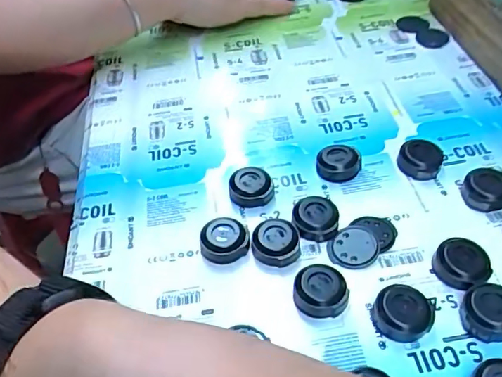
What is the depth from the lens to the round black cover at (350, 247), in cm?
30.3
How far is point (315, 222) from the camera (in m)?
0.308
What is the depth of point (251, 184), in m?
0.332
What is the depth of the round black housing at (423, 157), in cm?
35.1
